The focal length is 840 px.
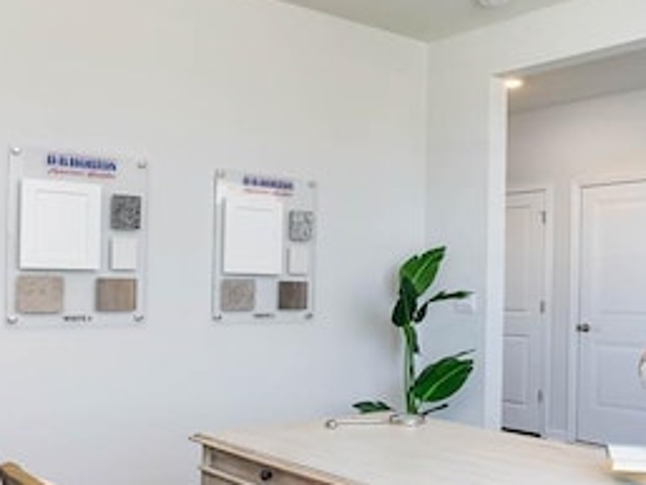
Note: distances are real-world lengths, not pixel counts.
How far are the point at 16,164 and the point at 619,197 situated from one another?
3.69m

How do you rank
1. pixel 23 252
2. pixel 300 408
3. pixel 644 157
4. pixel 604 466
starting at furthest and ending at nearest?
pixel 644 157, pixel 300 408, pixel 23 252, pixel 604 466

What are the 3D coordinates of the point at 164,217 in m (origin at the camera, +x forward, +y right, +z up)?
(3.83, -0.65, 0.10)

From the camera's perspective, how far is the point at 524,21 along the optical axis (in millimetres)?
4050

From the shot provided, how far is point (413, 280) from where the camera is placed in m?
4.16

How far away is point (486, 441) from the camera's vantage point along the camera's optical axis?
238 centimetres

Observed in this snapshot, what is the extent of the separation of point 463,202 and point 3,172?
210 centimetres

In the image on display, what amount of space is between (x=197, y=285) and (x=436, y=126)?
5.20ft

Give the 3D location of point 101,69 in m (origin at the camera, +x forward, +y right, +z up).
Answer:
(3.73, -0.86, 0.70)

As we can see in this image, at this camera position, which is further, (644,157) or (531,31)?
(644,157)

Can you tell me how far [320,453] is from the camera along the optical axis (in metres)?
2.28

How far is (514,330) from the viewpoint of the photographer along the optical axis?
20.4 feet

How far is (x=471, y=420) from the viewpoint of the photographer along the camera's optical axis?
14.2ft

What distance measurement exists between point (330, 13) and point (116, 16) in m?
1.04

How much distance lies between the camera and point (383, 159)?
4.51 meters

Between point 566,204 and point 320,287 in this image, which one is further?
point 566,204

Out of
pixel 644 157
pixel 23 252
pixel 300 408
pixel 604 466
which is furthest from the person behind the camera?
pixel 644 157

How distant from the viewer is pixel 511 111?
622cm

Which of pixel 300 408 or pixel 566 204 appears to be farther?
pixel 566 204

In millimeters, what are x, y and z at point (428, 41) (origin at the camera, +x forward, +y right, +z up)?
(4634, 589, 1104)

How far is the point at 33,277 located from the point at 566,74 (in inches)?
127

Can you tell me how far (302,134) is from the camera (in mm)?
4231

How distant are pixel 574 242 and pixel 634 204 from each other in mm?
562
